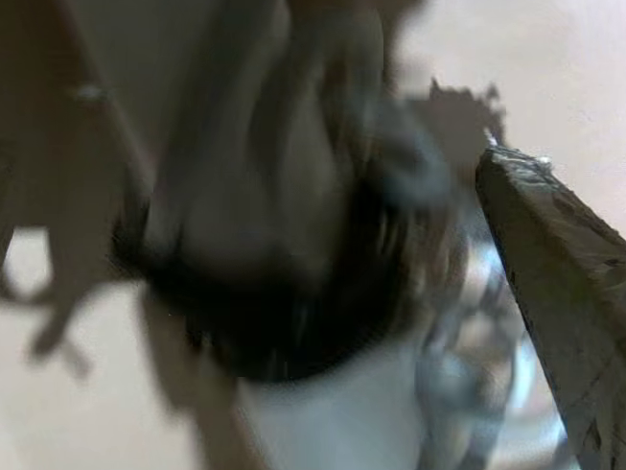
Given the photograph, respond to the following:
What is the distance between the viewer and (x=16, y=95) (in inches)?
5.94

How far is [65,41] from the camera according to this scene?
0.152 metres

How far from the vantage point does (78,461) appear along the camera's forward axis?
0.645 feet

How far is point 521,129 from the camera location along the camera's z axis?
0.618ft

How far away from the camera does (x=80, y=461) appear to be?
0.646ft
